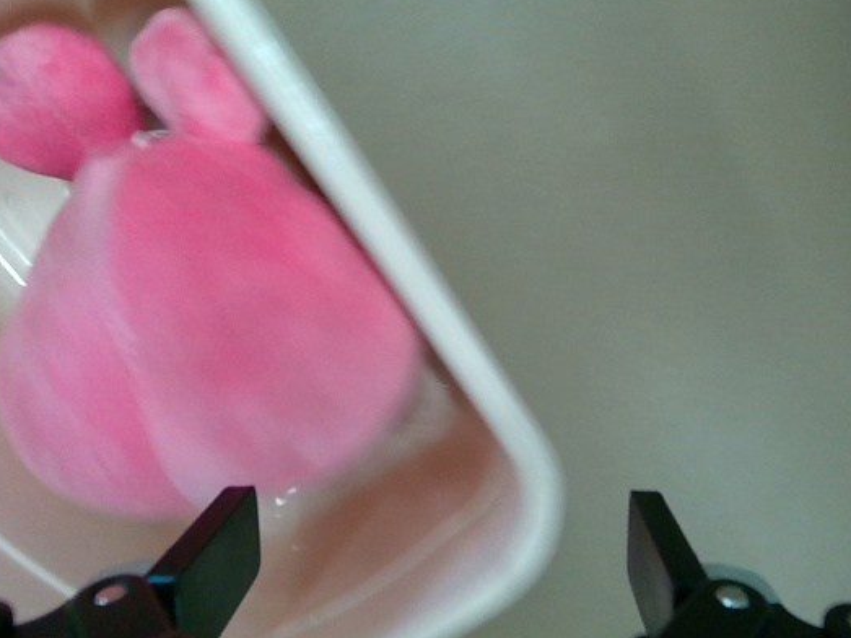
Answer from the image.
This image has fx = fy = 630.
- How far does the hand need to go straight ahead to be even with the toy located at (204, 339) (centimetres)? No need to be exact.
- Approximately 7 cm
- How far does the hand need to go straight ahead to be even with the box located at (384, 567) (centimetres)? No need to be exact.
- Approximately 16 cm
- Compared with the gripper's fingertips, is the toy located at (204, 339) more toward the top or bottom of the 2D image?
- Top
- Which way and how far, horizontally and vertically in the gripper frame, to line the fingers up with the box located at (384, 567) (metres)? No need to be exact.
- 0.04 m to the left, 0.11 m down
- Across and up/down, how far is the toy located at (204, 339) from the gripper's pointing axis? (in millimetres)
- 95 mm to the left, 29 mm up
